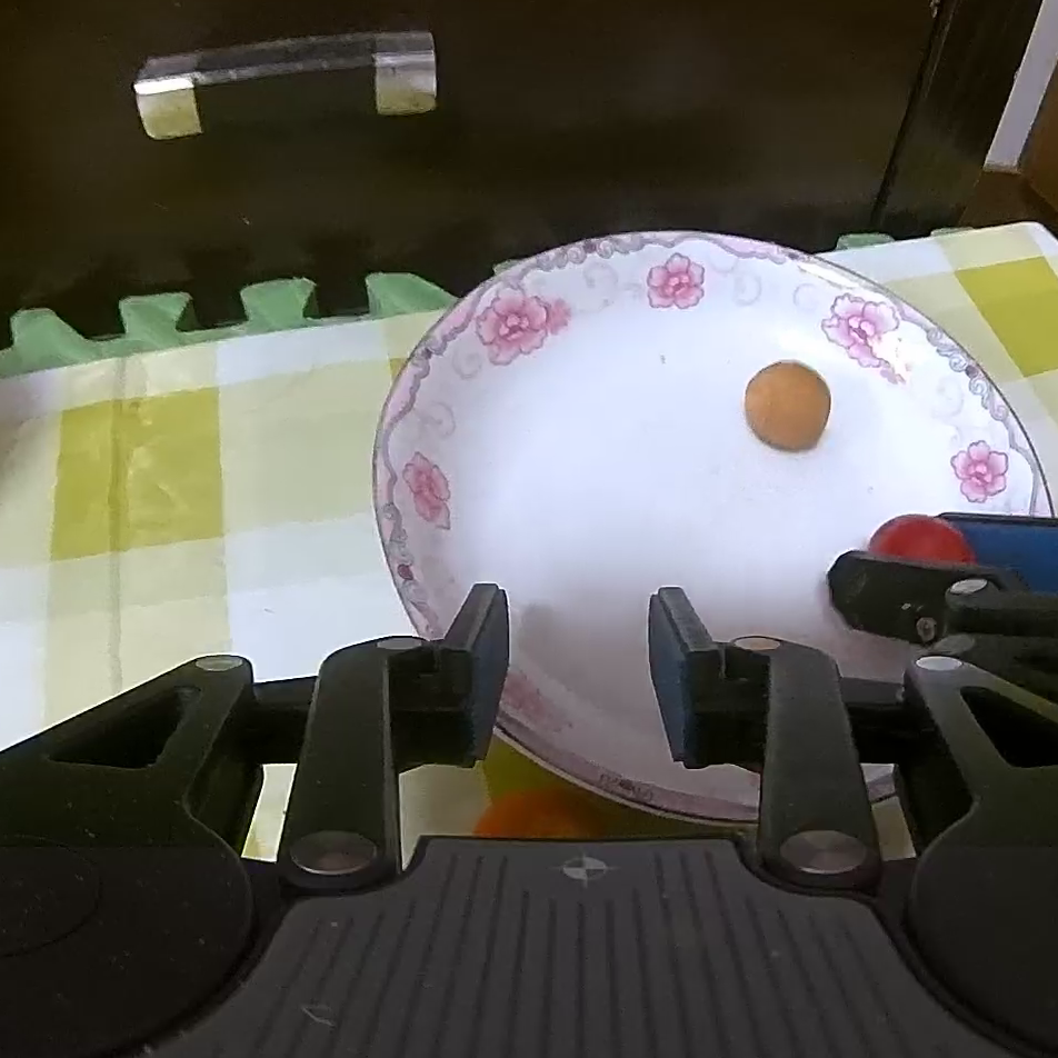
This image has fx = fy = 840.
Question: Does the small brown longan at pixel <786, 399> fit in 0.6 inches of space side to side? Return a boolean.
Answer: False

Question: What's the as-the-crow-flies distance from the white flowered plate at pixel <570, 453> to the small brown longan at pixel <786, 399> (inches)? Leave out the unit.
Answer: 2.6

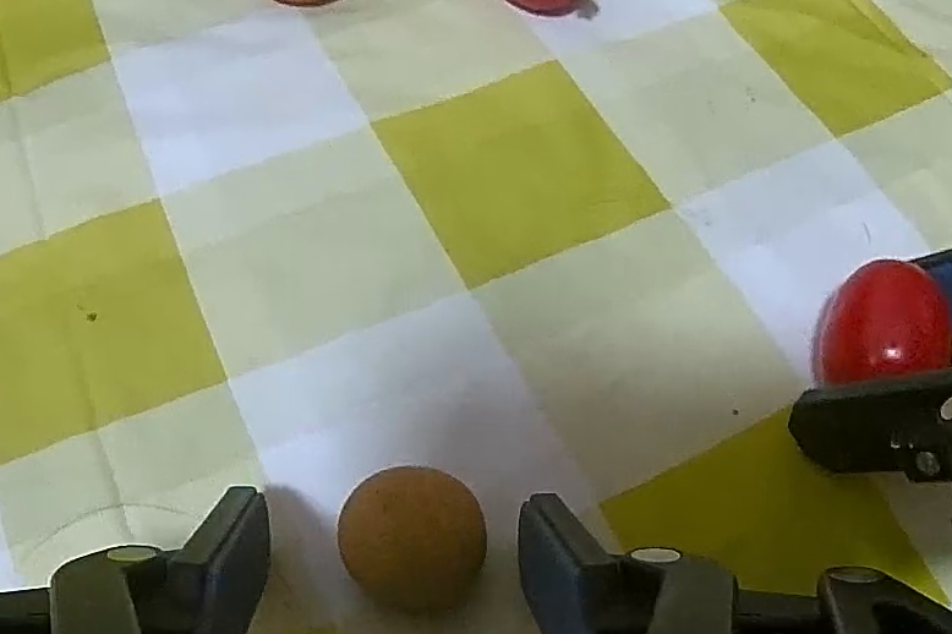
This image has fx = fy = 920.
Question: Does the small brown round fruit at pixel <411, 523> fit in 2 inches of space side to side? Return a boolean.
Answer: True

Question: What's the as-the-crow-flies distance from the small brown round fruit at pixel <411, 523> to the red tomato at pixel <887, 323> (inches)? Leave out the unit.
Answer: 4.0

